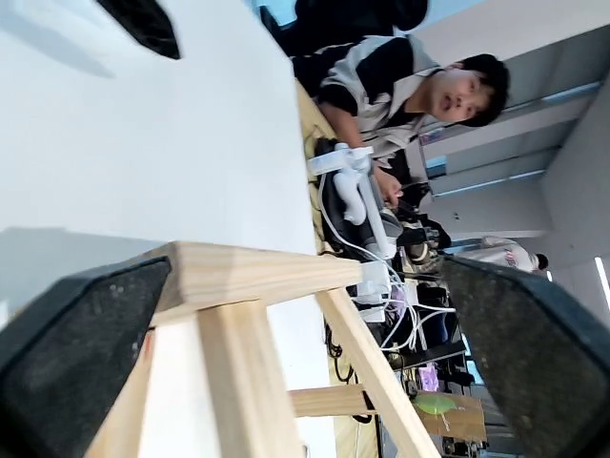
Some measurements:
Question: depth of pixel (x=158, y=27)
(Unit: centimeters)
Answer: 17.9 cm

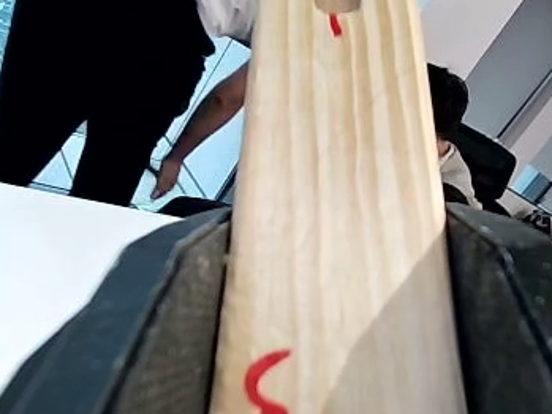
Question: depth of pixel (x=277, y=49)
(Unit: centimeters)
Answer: 11.0 cm

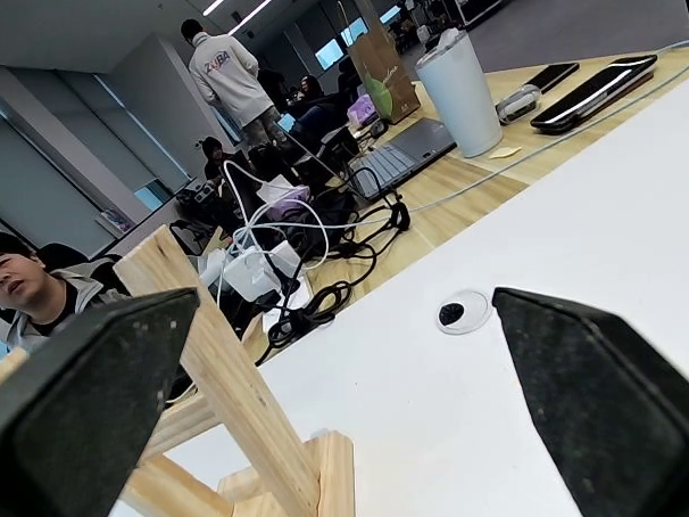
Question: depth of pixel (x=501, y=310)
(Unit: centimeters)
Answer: 9.4 cm

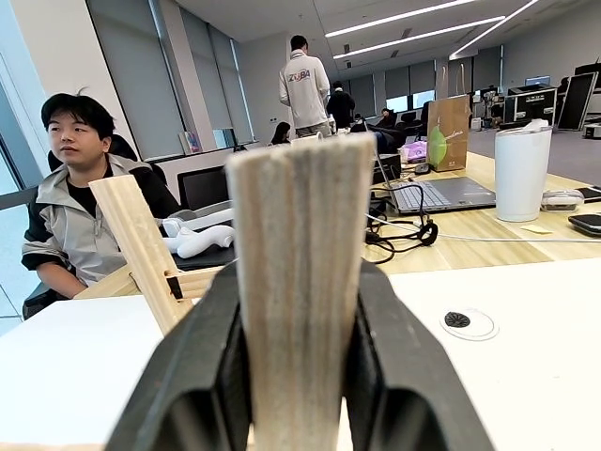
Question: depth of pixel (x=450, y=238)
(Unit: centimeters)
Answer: 55.0 cm

